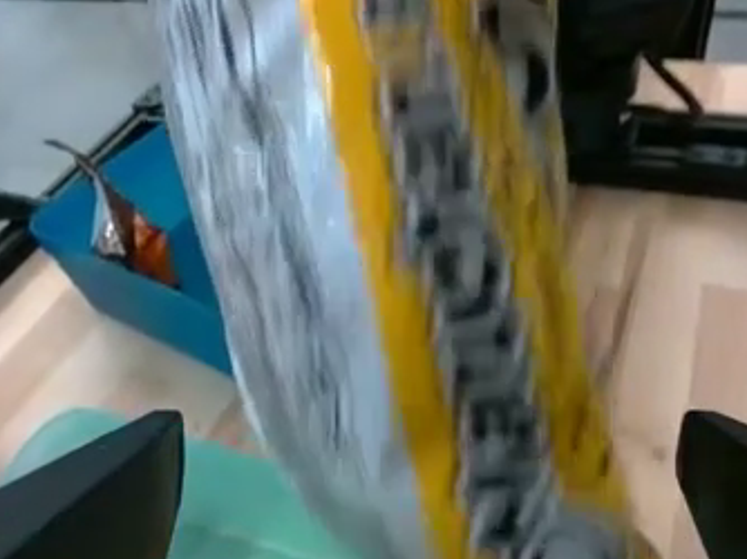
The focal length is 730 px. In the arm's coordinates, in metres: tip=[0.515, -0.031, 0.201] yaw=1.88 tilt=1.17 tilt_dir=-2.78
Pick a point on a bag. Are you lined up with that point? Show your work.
Bag: pixel (408, 287)
Spot straight below the gripper: (435, 439)
Offset right in the image ≈ -0.001 m
Offset up in the image ≈ -0.016 m (as if seen from straight overhead; perspective puts the point's pixel above the landing spot)
Image right, in the arm's axes = (cos(yaw), sin(yaw)) = (cos(1.88), sin(1.88)) = (-0.304, 0.953)
Image up, in the arm's axes = (-sin(yaw), cos(yaw)) = (-0.953, -0.304)
Move = offset right · image right + offset up · image up = -0.001 · (-0.304, 0.953) + (-0.016) · (-0.953, -0.304) = (0.016, 0.004) m
Target = tip + move = (0.515, -0.031) + (0.016, 0.004) = (0.531, -0.027) m
Distance to move = √(0.016² + 0.004²) = 0.016 m
Lined up (within 0.02 m)? 0.016 < 0.02, so yes
